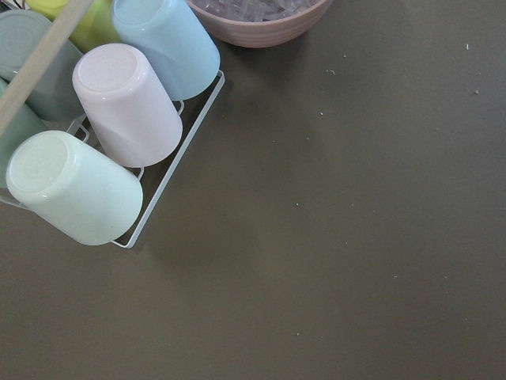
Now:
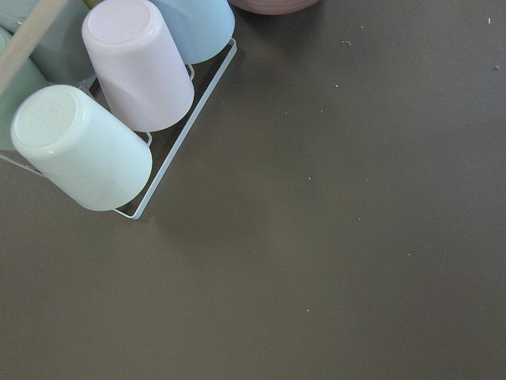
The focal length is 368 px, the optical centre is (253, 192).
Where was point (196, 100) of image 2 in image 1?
[185, 132]
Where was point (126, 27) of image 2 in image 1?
[115, 74]
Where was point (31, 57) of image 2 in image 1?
[26, 102]
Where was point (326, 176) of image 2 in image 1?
[314, 201]
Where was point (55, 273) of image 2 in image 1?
[52, 303]
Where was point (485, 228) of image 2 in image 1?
[469, 249]
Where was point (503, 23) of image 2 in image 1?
[480, 48]
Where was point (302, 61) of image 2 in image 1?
[288, 90]
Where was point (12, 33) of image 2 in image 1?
[7, 82]
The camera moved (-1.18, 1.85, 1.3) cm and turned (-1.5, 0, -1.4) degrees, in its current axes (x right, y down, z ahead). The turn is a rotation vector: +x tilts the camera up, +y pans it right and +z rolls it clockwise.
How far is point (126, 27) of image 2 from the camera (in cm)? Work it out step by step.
In image 1: (115, 74)
Lens distortion: small
Without the rotation = (115, 74) rotated by (1.5, 0, 1.4) degrees = (117, 60)
Disparity in y = 60 - 27 = 33 px
Pixels from centre = 60 - 192 = -132 px
Depth = (focal length * move down - pixels from centre * move ahead) / disparity = (368 * 1.85 - (-132) * 1.3) / 33 = (680.8 - (-171.6)) / 33 = 852.4 / 33 = 25.8 cm
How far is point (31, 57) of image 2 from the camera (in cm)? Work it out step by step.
In image 1: (26, 102)
Lens distortion: small
Without the rotation = (26, 102) rotated by (1.5, 0, 1.4) degrees = (27, 86)
Disparity in y = 86 - 57 = 29 px
Pixels from centre = 86 - 192 = -106 px
Depth = (focal length * move down - pixels from centre * move ahead) / disparity = (368 * 1.85 - (-106) * 1.3) / 29 = (680.8 - (-137.8)) / 29 = 818.6 / 29 = 28.2 cm
